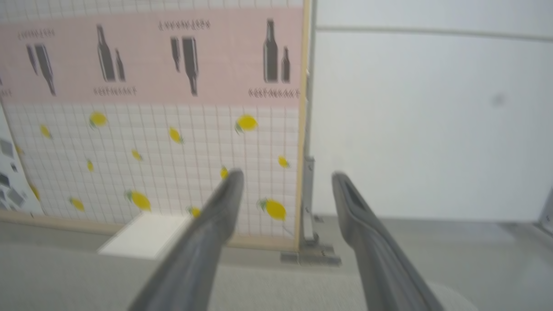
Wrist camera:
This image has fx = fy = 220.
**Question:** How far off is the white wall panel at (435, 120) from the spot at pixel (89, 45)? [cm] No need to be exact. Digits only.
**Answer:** 135

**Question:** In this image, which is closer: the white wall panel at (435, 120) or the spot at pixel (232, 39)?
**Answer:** spot at pixel (232, 39)

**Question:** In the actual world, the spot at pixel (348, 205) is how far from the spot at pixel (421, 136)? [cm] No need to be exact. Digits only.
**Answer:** 103

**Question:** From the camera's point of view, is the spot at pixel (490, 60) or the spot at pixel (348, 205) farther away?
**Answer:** spot at pixel (490, 60)

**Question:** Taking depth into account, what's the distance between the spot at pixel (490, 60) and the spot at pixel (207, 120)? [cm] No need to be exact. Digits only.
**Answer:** 109

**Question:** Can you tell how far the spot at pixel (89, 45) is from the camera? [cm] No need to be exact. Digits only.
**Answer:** 79

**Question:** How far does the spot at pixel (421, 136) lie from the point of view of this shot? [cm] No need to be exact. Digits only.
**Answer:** 93

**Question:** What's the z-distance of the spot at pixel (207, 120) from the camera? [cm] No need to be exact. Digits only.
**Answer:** 84

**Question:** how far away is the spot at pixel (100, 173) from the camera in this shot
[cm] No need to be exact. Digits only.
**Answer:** 97

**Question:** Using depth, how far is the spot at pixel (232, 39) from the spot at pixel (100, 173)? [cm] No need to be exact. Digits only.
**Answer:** 80

